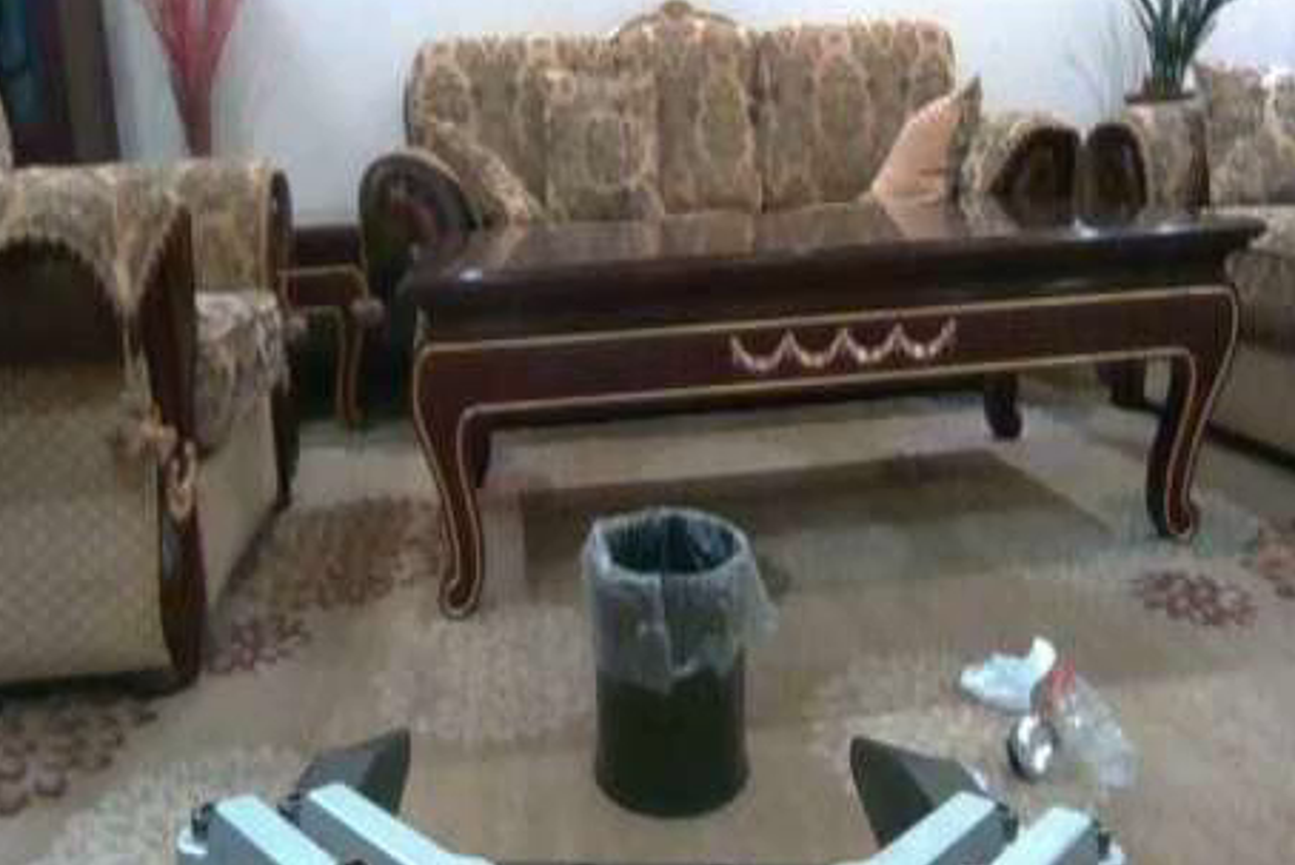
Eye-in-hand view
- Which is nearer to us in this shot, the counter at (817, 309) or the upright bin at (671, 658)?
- The upright bin
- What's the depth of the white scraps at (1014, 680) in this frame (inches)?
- 56.4 inches
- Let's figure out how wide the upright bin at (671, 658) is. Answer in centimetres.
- 20.8 centimetres
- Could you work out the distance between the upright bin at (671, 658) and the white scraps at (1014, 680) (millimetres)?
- 608 millimetres
